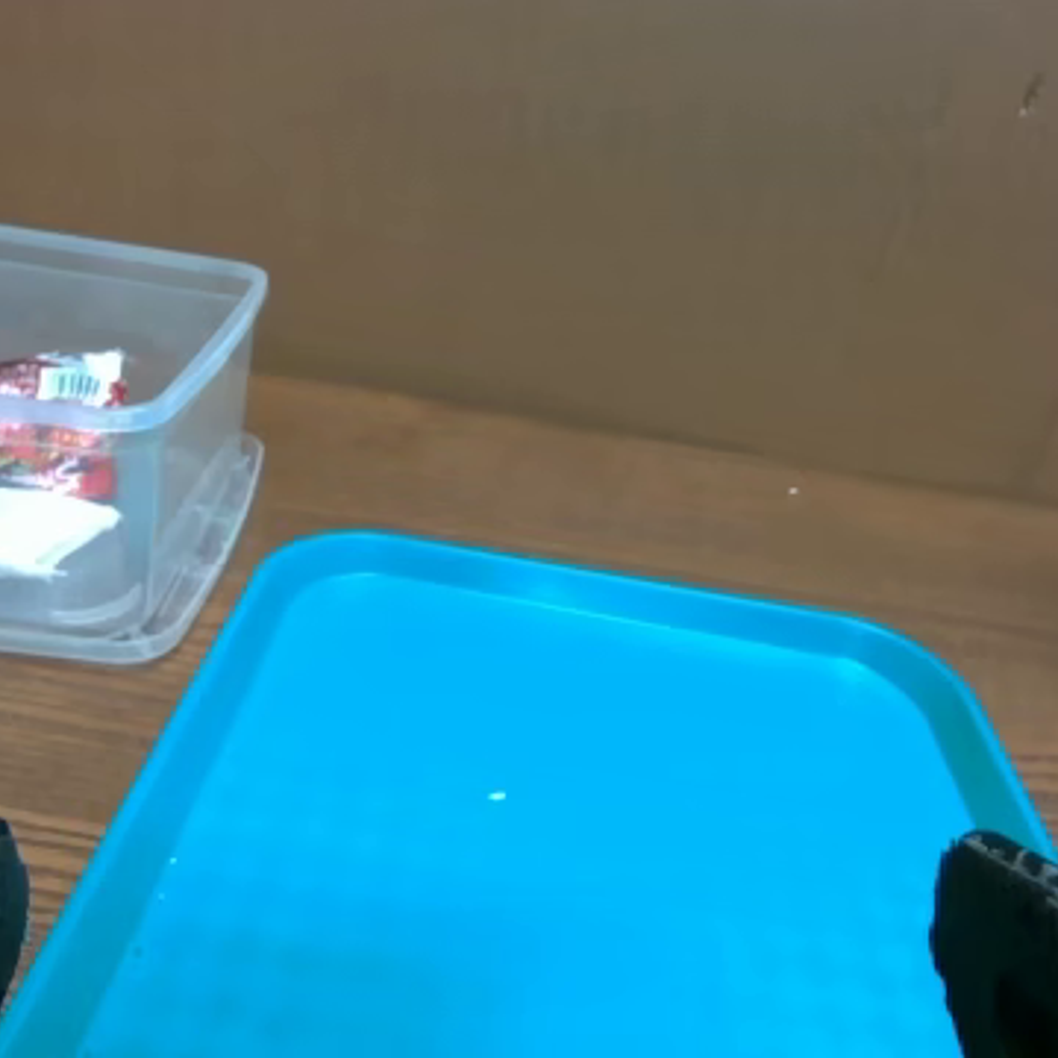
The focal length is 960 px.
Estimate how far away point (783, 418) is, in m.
0.601
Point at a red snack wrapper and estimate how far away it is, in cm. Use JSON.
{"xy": [48, 456], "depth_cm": 32.0}
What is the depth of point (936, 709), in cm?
39.6
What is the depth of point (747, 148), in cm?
52.3
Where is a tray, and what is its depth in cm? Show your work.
Pixel: (551, 806)
Edges: (130, 796), (1024, 796)
Apparent size = 1024 − 130 = 894 px
True size ≈ 30.9 cm
Distance from the camera = focal length × true size / apparent size = 960 × 30.9 / 894 = 33.2 cm
